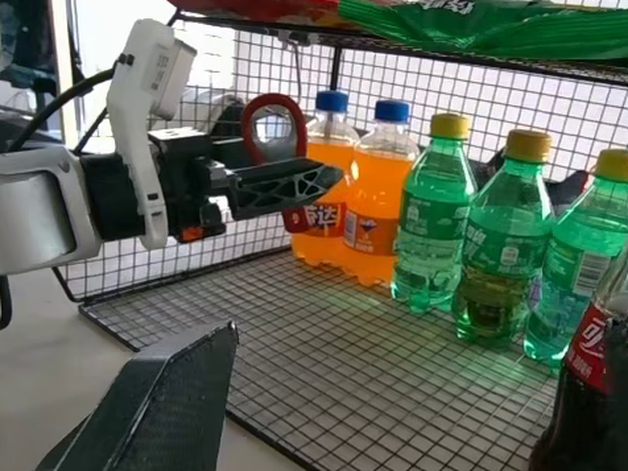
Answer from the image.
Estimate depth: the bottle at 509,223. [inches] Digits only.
14.3
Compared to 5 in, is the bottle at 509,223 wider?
No.
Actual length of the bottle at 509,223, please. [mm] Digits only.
158
